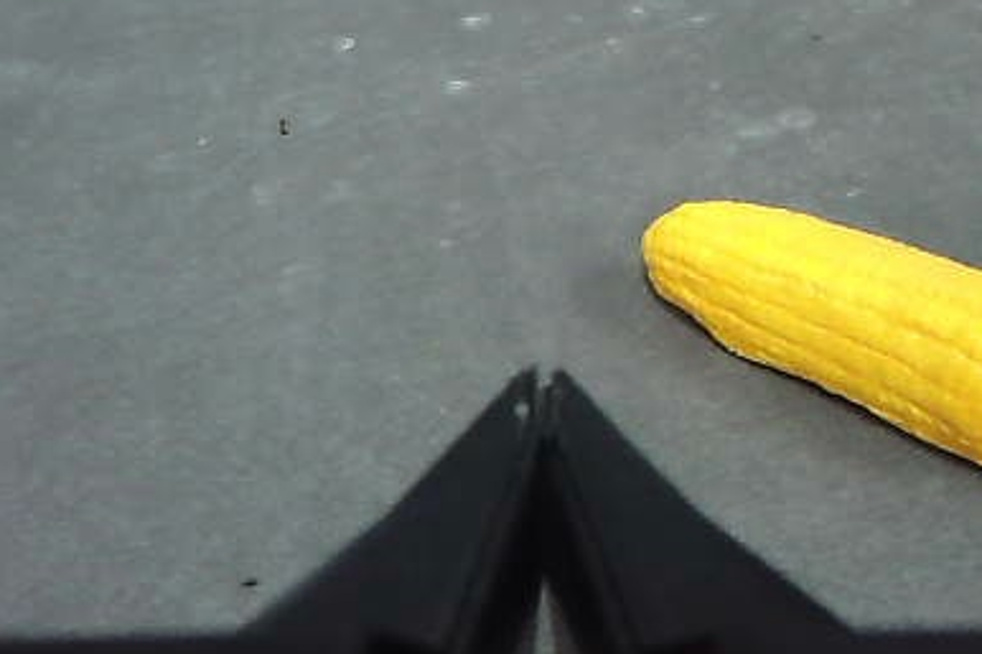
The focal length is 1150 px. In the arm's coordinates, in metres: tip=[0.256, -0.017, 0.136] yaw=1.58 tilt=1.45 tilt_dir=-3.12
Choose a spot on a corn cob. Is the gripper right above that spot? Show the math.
Corn cob: pixel (876, 332)
Spot straight below the gripper: below the image
Gap right in the image ~ 0.074 m
Gap up in the image ~ 0.131 m
Image right, in the arm's axes = (cos(yaw), sin(yaw)) = (cos(1.58), sin(1.58)) = (-0.009, 1.000)
Image up, in the arm's axes = (-sin(yaw), cos(yaw)) = (-1.000, -0.009)
Move = gap right * image right + gap up * image up = 0.074 * (-0.009, 1.000) + 0.131 * (-1.000, -0.009) = (-0.132, 0.073) m
Target = tip + move = (0.256, -0.017) + (-0.132, 0.073) = (0.124, 0.056) m
Length of the move = sqrt((-0.132)**2 + 0.073**2) = 0.151 m
Lined up (within 0.02 m)? 0.151 >= 0.02, so no
